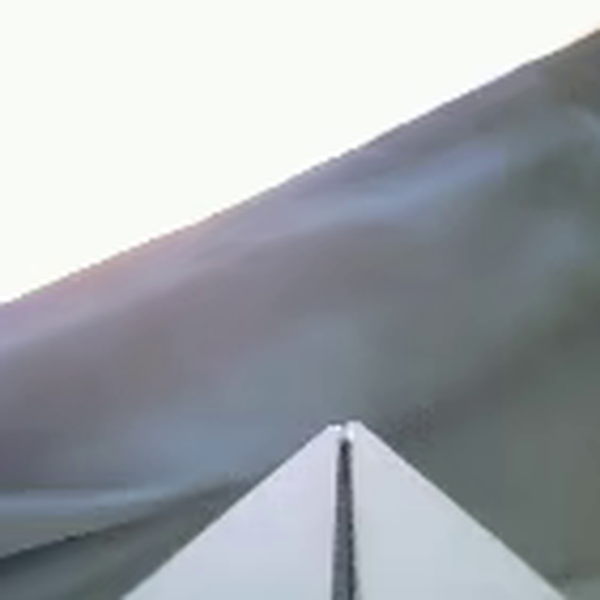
Query: What's the camera depth reading for the spot at pixel <202, 185>, in meters? Leave out the unit.
Result: 0.356
Query: Determine whether the spot at pixel <125, 61> is positioned at a distance of less than 0.19 meters from the camera. (yes/no)
Result: no
Query: Say the depth of the spot at pixel <325, 44>. Report lengths in meters. Leave out the unit.
Result: 0.378
Query: How long would a straight line from the spot at pixel <14, 223> to the spot at pixel <125, 61> be, in meters? Leave out the unit.
Result: 0.070
Query: At what distance from the camera does the spot at pixel <23, 129> appear, in meters? Leave out the unit.
Result: 0.356
Query: Need depth of the spot at pixel <300, 74> from the camera. Report lengths in meters. Leave out the unit.
Result: 0.374
Query: I need the actual distance from the spot at pixel <325, 44> to the spot at pixel <91, 206>, not the on-screen one. Report lengths in meters. Leave out the unit.
Result: 0.106
